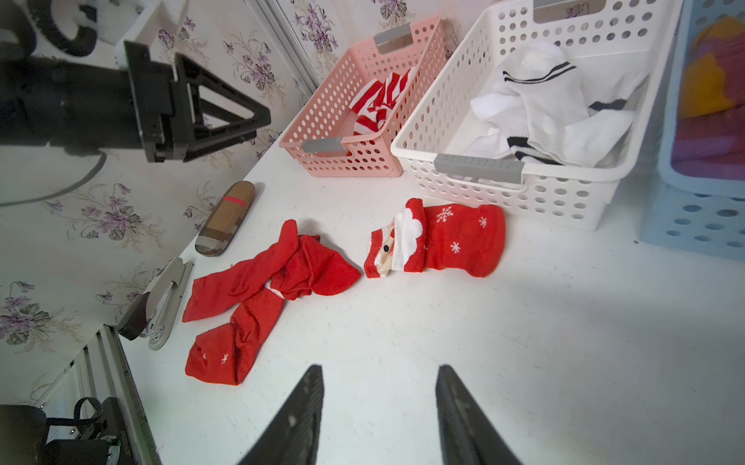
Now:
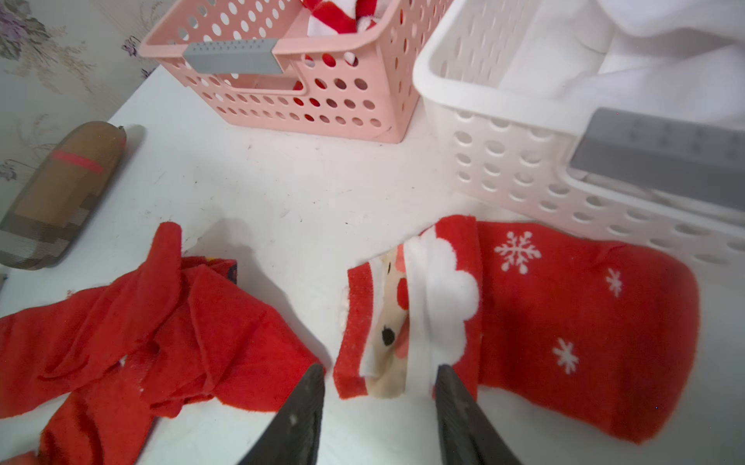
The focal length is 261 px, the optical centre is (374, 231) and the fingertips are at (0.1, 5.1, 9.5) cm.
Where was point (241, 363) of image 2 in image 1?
[323, 275]
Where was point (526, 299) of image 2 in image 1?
[443, 230]
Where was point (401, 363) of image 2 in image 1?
[391, 257]
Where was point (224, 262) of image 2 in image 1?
[314, 236]
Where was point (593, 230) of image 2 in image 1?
[479, 202]
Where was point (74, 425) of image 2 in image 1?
[245, 313]
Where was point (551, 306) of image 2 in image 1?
[452, 232]
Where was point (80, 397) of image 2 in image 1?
[245, 304]
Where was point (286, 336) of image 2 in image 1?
[343, 261]
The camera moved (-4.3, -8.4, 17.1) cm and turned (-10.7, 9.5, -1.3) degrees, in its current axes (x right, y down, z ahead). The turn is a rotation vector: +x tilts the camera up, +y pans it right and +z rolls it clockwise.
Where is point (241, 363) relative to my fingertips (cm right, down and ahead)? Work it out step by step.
In image 1: (323, 275)
Lens distortion: small
Corrected for the turn = (323, 275) rotated by (10.7, -9.5, 1.3) degrees = (277, 225)
Disparity in y = 225 − 363 = -138 px
Pixels from centre = 225 − 231 = -6 px
Depth = (focal length × move down − pixels from centre × move ahead) ÷ disparity = (261 × (-8.4) − (-6) × 17.1) ÷ (-138) = (-2192.4 − (-102.6)) ÷ (-138) = -2089.8 ÷ (-138) = 15.1 cm
Right of the camera ≈ -7.7 cm
Down from the camera ≈ 7.2 cm
From the fingertips = (right, down, depth) − fingertips = (-7.7, 7.2, 15.1) − (0.1, 5.1, 9.5) = (-7.8, 2.1, 5.6) cm
Between the fingers? no
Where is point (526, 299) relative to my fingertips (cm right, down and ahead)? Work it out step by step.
In image 1: (443, 230)
Lens distortion: small
Corrected for the turn = (443, 230) rotated by (10.7, -9.5, 1.3) degrees = (399, 182)
Disparity in x = 399 − 526 = -127 px
Pixels from centre = 399 − 374 = 25 px
Depth = (focal length × move right − pixels from centre × move ahead) ÷ disparity = (261 × (-4.3) − 25 × 17.1) ÷ (-127) = (-1122.3 − 427.5) ÷ (-127) = -1549.8 ÷ (-127) = 12.2 cm
Right of the camera ≈ 7.1 cm
Down from the camera ≈ 3.0 cm
From the fingertips = (right, down, depth) − fingertips = (7.1, 3.0, 12.2) − (0.1, 5.1, 9.5) = (7.0, -2.1, 2.7) cm
Between the fingers? no
